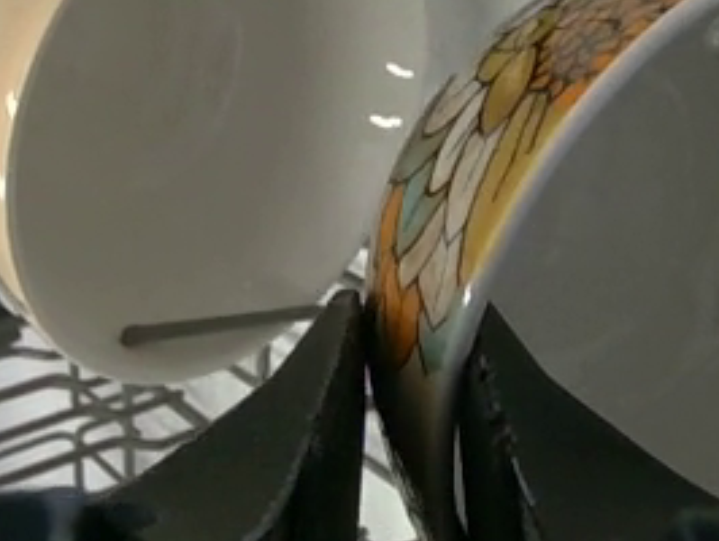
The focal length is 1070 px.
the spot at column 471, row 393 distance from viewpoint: 10.7 centimetres
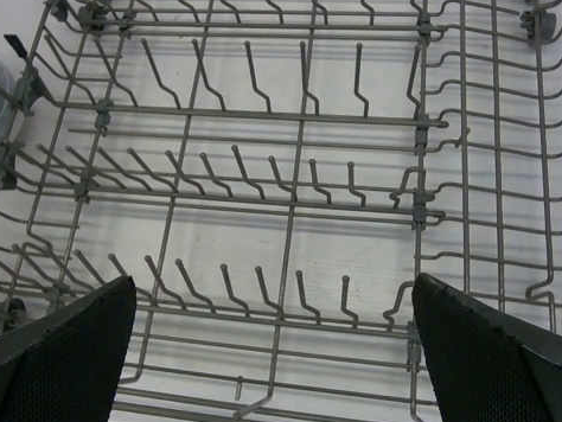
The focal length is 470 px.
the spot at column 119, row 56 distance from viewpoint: 49.5 centimetres
